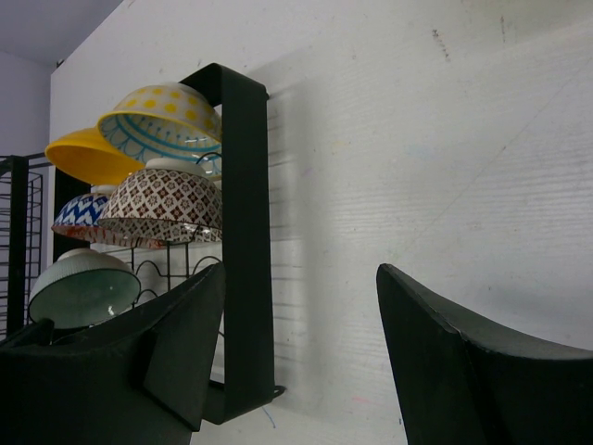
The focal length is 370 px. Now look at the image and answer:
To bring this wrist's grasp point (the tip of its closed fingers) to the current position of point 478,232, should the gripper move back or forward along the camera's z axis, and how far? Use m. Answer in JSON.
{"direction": "forward", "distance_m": 0.076}

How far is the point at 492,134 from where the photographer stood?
222 millimetres

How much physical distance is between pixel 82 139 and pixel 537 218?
388mm

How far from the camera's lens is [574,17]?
0.650ft

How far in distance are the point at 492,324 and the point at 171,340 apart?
0.254 feet

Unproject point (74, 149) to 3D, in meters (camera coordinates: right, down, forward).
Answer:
(-0.246, -0.084, 0.387)

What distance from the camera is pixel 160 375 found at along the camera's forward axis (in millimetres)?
83

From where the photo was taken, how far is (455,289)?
23.3cm

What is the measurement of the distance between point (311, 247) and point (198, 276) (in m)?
0.191

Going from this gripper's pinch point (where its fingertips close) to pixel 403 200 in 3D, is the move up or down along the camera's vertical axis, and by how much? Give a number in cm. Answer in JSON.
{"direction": "up", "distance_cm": 3.7}

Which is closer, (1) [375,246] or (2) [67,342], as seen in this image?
(2) [67,342]

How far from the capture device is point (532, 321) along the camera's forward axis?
8.08 inches

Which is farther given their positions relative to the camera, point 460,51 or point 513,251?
point 460,51

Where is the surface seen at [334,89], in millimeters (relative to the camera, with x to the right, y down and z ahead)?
(26, -115, 300)

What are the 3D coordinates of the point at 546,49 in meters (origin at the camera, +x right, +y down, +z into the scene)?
(0.139, -0.102, 0.206)

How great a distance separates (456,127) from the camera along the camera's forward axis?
237 millimetres

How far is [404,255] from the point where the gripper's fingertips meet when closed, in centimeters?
12.9

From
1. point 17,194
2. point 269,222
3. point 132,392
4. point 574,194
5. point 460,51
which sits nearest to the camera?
point 132,392

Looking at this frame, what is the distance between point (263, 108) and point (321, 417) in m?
0.265

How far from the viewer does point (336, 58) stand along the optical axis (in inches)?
11.81

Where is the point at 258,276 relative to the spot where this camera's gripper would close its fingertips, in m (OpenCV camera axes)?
(-0.034, 0.020, 0.139)

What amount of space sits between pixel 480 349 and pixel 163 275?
403 millimetres

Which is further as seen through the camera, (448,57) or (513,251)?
(448,57)

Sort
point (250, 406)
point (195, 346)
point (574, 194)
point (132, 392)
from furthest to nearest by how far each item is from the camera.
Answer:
point (250, 406) > point (574, 194) > point (195, 346) > point (132, 392)

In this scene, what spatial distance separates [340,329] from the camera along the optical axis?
0.288 metres

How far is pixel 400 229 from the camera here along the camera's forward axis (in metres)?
0.259

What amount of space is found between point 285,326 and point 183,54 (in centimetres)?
35.6
